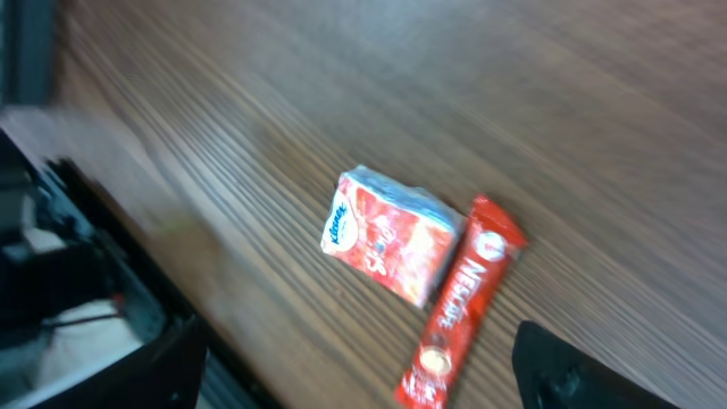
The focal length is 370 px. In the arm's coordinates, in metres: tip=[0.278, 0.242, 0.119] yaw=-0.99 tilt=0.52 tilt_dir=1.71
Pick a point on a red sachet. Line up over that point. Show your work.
Red sachet: pixel (493, 243)
Where the gripper would land: (461, 228)
Gap right in the picture ≈ 0.017 m
Gap up in the picture ≈ -0.005 m
Picture right, in the arm's axes = (cos(yaw), sin(yaw)) = (cos(-0.99), sin(-0.99)) = (0.549, -0.836)
Picture up, in the arm's axes = (-sin(yaw), cos(yaw)) = (0.836, 0.549)
Move = gap right × picture right + gap up × picture up = 0.017 × (0.549, -0.836) + (-0.005) × (0.836, 0.549) = (0.005, -0.017) m
Goal = tip + move = (0.278, 0.242) + (0.005, -0.017) = (0.283, 0.225) m
Length of the move = √(0.005² + (-0.017)²) = 0.018 m
Lined up before the move (within 0.02 m)? 0.018 < 0.02, so yes
